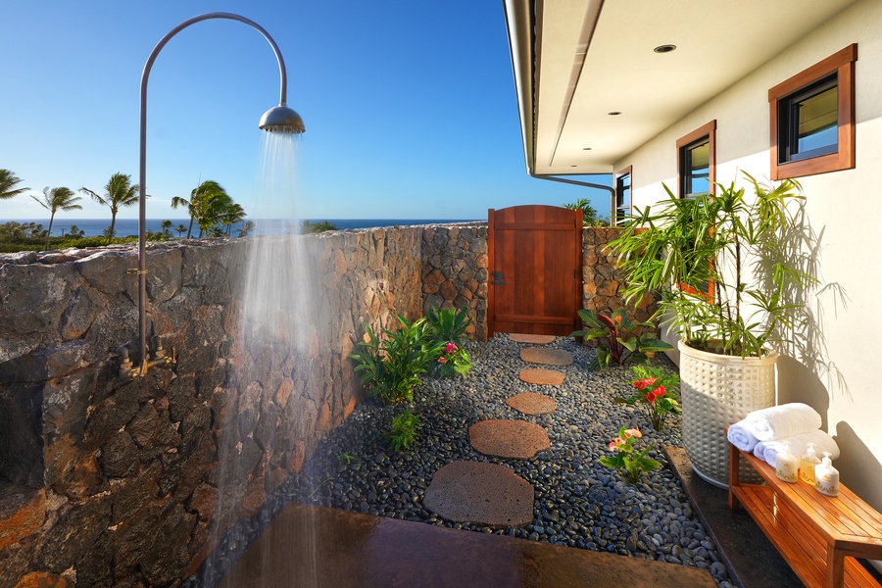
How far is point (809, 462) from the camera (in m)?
1.873
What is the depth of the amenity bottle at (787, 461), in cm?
183.2
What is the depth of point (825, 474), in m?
1.733
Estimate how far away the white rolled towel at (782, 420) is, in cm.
204.9
